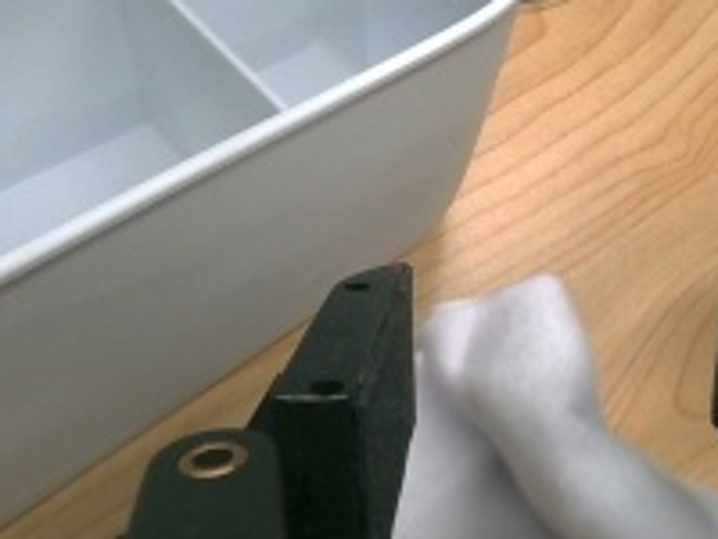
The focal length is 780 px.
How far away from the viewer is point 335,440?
7.7 centimetres

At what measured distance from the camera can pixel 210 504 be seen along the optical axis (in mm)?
67

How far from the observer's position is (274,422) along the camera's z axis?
78 millimetres

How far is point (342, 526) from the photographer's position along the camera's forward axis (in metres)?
0.079

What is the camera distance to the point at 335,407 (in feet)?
0.253

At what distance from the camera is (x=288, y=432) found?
78 millimetres

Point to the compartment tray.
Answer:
(181,195)

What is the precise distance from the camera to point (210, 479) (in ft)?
0.232

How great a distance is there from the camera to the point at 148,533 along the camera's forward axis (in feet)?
0.212
